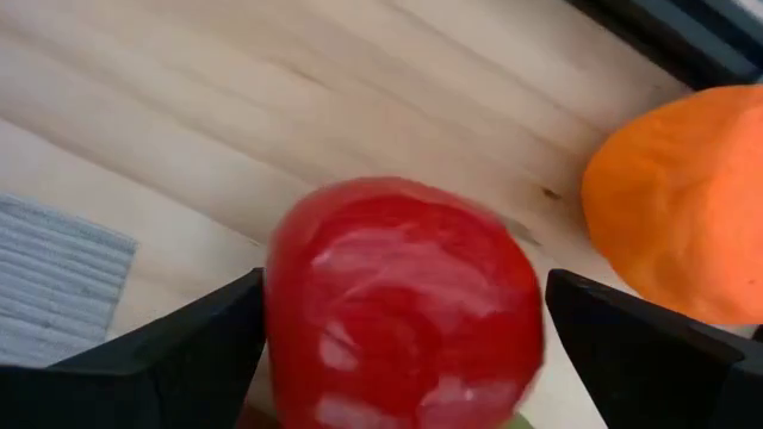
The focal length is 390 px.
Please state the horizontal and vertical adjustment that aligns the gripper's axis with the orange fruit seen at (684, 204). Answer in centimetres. Move the gripper 7.5 cm right and 2.2 cm up.
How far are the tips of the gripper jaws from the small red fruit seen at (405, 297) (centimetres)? It measures 2.5 cm.
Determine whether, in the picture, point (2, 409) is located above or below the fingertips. In the picture, point (2, 409) is below the fingertips.
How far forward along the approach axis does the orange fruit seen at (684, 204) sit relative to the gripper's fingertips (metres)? Close to 0.006 m.
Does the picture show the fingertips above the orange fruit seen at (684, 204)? No.
